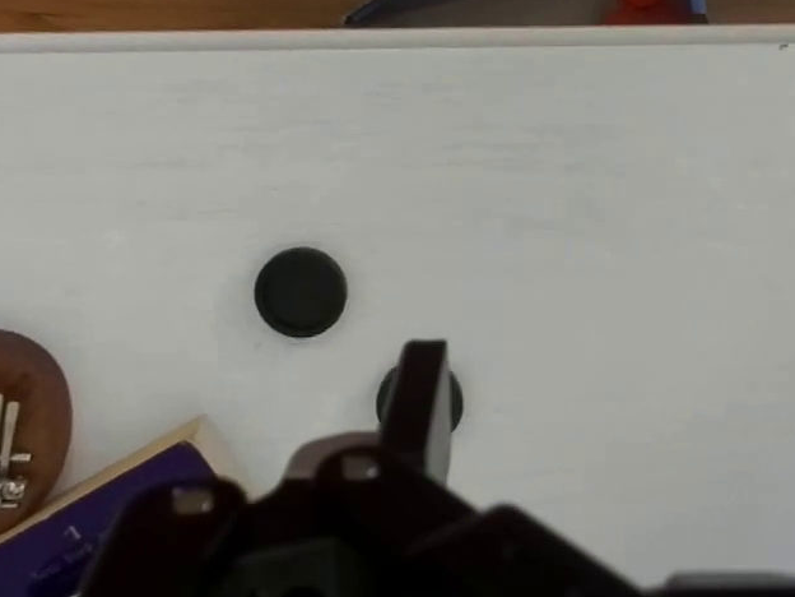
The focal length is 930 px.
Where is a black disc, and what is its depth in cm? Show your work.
Location: (300, 291)
Edge pixels: (255, 292), (345, 292)
Size in pixels = 345 - 255 = 90 px
Real size: about 3.1 cm
Depth = focal length * real size / size in pixels = 930 * 3.1 / 90 = 32.0 cm
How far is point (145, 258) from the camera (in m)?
0.33
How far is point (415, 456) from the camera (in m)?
0.12
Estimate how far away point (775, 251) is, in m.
0.35
